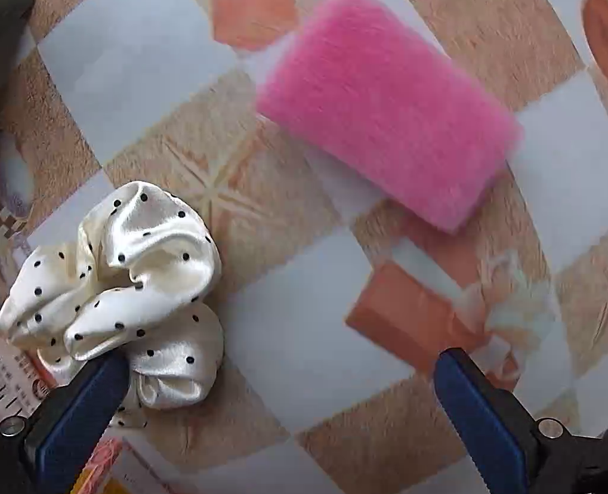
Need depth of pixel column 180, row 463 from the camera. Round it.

6 in

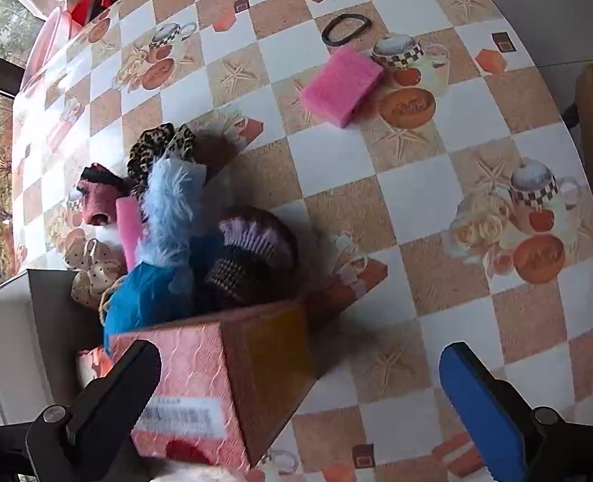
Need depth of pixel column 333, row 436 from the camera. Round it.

11 in

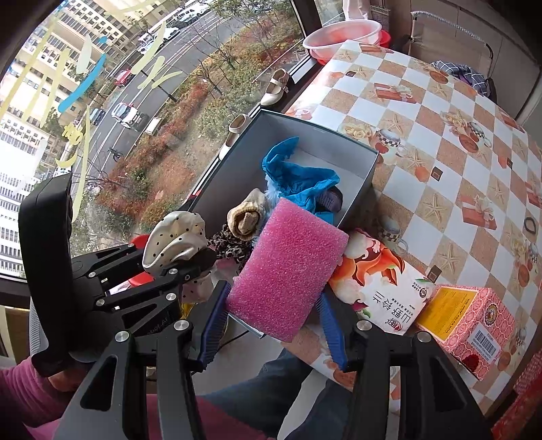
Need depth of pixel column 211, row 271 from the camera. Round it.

7 in

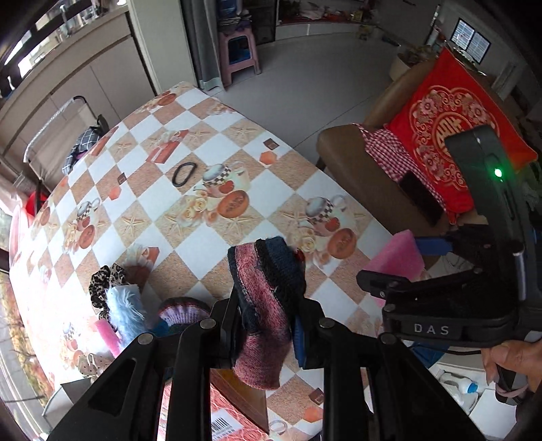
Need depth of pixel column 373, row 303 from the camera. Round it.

11 in

